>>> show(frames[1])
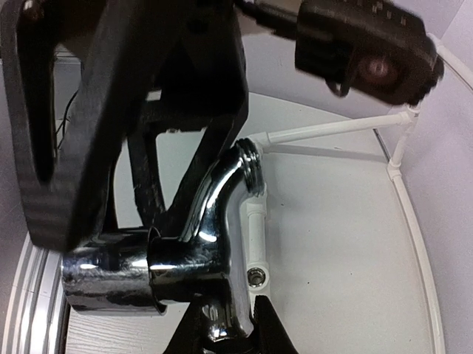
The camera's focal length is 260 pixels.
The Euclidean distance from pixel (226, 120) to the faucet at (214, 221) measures 6 centimetres.
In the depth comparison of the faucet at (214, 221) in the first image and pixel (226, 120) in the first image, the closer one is the faucet at (214, 221) in the first image.
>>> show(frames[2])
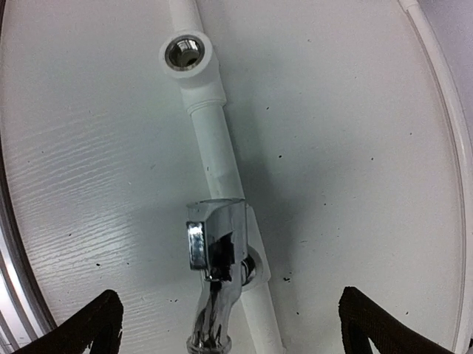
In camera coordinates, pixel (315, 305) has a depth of 23 centimetres.
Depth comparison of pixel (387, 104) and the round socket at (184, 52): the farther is pixel (387, 104).
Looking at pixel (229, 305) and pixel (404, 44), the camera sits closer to pixel (229, 305).
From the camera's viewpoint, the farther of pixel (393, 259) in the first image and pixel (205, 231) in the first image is pixel (393, 259) in the first image.
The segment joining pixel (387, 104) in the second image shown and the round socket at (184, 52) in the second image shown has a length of 26 centimetres.
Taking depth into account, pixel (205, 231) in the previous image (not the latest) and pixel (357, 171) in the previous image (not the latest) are 61 centimetres apart.
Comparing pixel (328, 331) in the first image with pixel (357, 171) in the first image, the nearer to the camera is pixel (328, 331) in the first image.
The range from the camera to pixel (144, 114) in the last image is 20 centimetres.
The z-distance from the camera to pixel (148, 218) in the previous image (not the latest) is 11 centimetres.
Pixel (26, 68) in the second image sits 17 centimetres from the camera.
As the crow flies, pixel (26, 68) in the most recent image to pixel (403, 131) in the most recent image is 44 centimetres.
